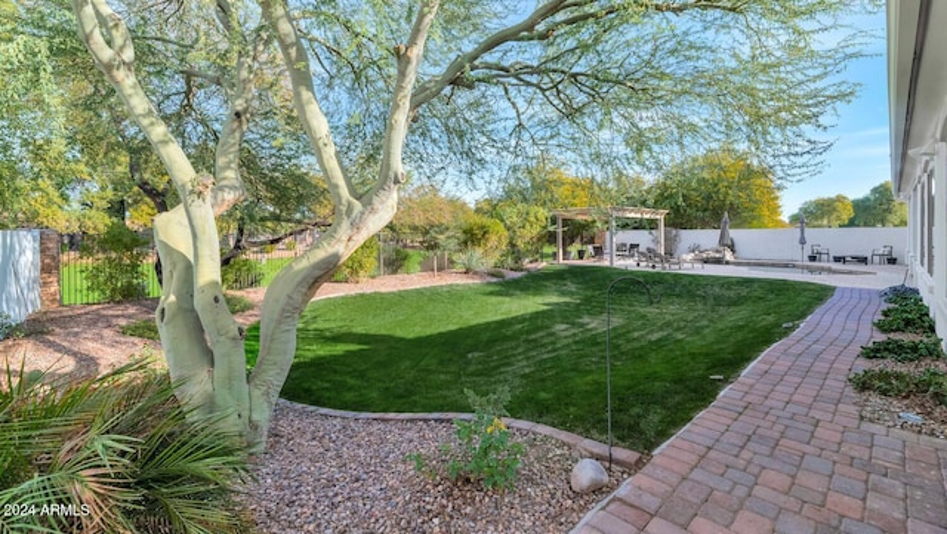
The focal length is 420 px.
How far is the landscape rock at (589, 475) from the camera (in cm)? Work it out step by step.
Opposite edges: (569, 475), (608, 475)
Real span ≈ 26.8 cm
Apparent span = 608 - 569 = 39 px
Distance from the camera = focal length · real span / apparent span = 420 · 26.8 / 39 = 288.6 cm
